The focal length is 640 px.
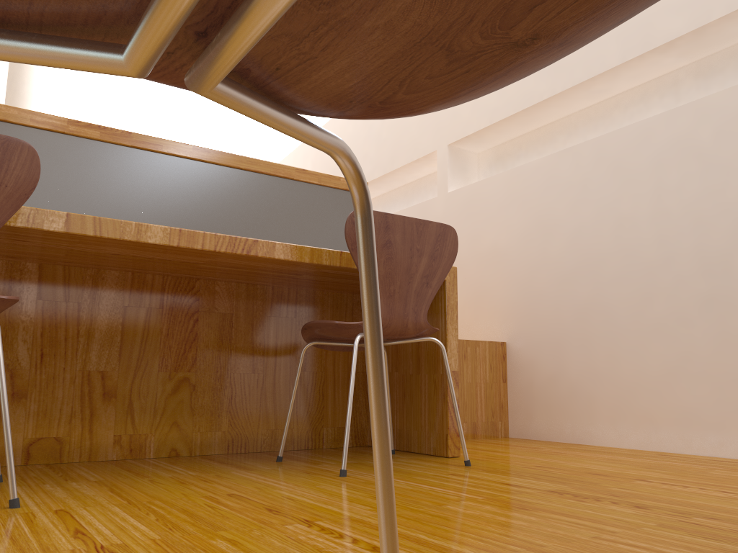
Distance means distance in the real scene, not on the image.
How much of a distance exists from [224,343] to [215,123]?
210 inches

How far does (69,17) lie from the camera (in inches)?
9.4

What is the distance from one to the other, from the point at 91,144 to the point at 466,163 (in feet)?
6.55

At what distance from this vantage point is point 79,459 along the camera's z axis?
71.3 inches

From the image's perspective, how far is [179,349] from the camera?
2010mm

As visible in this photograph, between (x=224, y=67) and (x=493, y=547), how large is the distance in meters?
0.82

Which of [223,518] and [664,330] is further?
[664,330]

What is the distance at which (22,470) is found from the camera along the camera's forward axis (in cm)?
163

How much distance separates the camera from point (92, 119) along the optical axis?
726cm

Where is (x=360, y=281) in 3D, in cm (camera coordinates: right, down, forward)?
(-1, 0, 40)

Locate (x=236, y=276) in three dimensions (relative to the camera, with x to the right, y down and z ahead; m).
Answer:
(-0.42, 0.00, 2.01)

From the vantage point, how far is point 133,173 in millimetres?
2052

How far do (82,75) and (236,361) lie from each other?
5.30 meters

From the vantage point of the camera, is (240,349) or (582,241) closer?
(240,349)

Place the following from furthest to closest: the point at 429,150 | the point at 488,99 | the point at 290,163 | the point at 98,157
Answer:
the point at 290,163 → the point at 429,150 → the point at 488,99 → the point at 98,157

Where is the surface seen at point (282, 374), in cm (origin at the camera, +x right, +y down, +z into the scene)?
(-30, 34, 219)

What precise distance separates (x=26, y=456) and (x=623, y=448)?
1938mm

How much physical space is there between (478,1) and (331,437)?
2148mm

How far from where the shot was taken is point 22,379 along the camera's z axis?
5.77 ft

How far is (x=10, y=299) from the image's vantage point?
4.11 feet

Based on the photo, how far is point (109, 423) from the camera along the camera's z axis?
1868 mm

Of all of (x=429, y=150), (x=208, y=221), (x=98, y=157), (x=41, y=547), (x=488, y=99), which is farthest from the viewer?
(x=429, y=150)

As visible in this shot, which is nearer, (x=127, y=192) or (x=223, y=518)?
(x=223, y=518)
